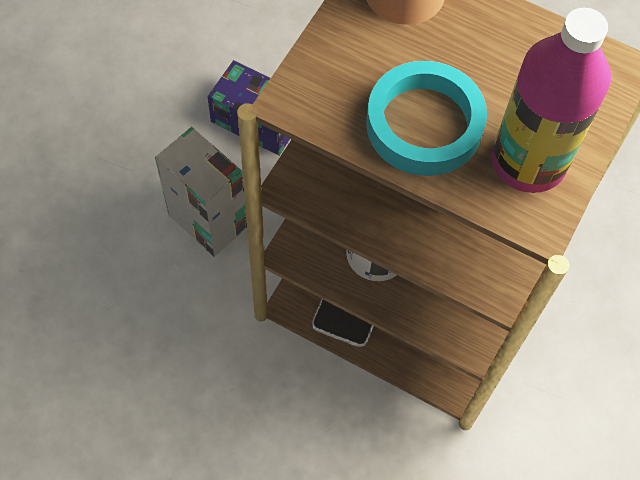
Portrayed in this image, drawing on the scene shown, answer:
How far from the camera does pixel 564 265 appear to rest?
2.801 ft

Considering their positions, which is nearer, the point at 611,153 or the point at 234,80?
the point at 611,153

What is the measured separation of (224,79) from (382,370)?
46.0 centimetres

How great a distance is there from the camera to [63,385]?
131.2cm

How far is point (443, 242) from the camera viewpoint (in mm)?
1040

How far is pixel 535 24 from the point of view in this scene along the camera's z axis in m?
0.96

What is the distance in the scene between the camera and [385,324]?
1175mm

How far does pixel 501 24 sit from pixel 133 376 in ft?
2.17

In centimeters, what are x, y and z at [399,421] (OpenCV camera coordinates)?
(10.1, 23.0, 130.4)

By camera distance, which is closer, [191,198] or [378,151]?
[378,151]

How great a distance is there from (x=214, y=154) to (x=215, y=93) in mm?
178

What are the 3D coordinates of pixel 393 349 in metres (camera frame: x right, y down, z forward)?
(0.095, 0.142, 1.334)

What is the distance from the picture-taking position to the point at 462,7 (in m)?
0.96

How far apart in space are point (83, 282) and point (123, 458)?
0.25 meters

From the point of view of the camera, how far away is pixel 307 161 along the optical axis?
3.531ft

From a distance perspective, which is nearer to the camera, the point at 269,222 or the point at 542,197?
the point at 542,197

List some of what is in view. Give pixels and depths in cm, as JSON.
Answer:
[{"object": "box", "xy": [202, 191], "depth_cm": 125.4}]

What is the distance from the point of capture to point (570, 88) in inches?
29.63
